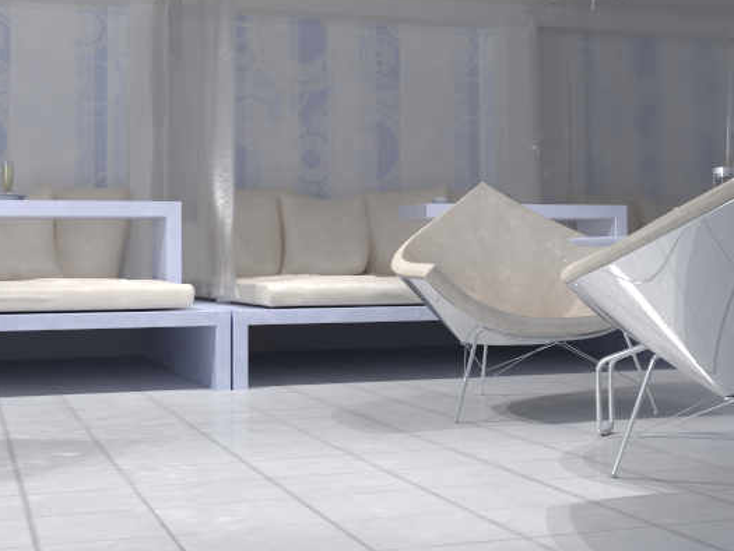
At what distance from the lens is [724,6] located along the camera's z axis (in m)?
5.41

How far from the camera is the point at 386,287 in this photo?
489 cm

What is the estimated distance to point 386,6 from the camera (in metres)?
7.02

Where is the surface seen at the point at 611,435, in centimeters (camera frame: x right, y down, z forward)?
(67, 43, 339)

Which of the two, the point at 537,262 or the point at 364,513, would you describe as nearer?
the point at 364,513

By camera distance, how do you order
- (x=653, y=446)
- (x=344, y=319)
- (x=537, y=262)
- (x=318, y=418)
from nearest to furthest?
(x=653, y=446) < (x=318, y=418) < (x=537, y=262) < (x=344, y=319)

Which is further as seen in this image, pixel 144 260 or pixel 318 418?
pixel 144 260

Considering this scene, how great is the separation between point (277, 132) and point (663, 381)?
299 cm

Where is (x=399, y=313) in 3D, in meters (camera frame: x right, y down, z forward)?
(0.13, 0.15, 4.91)

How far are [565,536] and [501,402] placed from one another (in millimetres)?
2059

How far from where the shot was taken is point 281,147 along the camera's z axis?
7048 millimetres

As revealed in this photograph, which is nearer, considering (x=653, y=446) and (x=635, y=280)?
(x=635, y=280)

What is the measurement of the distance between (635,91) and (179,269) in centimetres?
246

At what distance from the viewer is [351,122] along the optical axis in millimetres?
7174

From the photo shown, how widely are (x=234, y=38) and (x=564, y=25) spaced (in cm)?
263

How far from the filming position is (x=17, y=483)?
2771 millimetres

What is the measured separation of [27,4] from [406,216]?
7.80 feet

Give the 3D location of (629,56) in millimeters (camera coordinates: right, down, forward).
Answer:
(1336, -1111, 6215)

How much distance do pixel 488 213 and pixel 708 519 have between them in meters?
2.16

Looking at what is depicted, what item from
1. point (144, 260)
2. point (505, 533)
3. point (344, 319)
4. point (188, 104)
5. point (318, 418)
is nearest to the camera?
point (505, 533)

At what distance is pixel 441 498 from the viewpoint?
2528mm

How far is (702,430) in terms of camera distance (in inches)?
137

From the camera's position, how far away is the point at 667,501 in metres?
2.47
